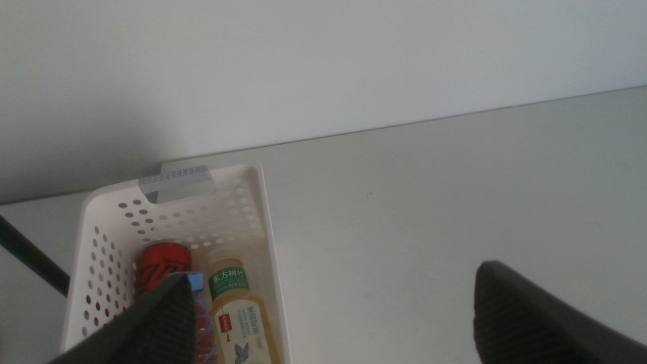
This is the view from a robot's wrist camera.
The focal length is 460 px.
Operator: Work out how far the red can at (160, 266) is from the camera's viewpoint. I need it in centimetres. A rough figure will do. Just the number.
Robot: 51
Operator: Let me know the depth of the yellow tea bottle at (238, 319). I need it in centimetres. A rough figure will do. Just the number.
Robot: 45
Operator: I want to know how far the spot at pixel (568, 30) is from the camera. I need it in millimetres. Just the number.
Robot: 565
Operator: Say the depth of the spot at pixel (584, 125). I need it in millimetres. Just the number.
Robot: 637
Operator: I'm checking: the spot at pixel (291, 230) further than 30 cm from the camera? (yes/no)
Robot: Yes.
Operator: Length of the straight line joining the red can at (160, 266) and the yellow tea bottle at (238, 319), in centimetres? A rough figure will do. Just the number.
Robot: 12
